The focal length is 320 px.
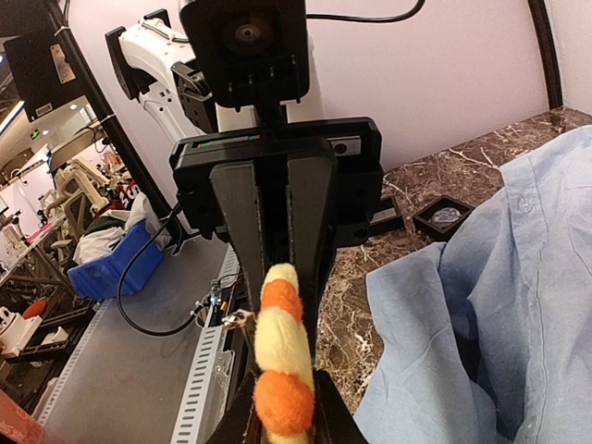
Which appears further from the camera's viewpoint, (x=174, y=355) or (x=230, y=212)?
(x=174, y=355)

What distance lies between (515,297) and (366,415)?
0.164 m

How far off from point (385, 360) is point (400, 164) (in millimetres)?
473

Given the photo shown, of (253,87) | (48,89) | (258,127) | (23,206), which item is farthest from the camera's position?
(23,206)

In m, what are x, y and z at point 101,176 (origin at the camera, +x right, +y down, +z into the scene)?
(-0.755, -0.188, 1.121)

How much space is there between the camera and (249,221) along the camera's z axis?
0.116 meters

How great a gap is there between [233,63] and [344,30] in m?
0.555

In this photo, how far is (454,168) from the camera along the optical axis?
20.62 inches

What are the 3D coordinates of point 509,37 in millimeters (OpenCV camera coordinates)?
(496, -415, 504)

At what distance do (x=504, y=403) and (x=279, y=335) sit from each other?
0.692 ft

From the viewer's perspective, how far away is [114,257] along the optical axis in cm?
61.1

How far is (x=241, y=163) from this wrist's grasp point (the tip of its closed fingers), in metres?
0.085

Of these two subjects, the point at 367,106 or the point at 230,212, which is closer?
the point at 230,212

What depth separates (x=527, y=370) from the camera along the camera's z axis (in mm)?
143

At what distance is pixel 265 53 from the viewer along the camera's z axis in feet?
0.291

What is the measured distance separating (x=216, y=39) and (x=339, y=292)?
1.195 ft

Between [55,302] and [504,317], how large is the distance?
11.698 feet

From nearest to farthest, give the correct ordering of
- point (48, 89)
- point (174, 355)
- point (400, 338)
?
point (400, 338) < point (174, 355) < point (48, 89)

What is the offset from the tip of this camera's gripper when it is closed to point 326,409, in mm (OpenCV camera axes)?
(9, -6, -26)

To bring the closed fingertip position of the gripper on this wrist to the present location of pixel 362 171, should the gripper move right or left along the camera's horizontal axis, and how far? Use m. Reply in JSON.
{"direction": "right", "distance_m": 0.035}

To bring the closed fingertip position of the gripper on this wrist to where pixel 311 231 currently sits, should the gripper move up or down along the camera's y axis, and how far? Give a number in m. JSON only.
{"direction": "up", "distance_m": 0.049}

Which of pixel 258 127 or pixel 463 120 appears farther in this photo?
pixel 463 120

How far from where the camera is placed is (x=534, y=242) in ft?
0.620

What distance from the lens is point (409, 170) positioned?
23.15 inches

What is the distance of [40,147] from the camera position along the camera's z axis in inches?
156.15

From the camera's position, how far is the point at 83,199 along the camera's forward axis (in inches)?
90.40

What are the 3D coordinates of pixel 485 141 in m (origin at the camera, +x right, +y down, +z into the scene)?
(0.406, -0.166, 0.551)
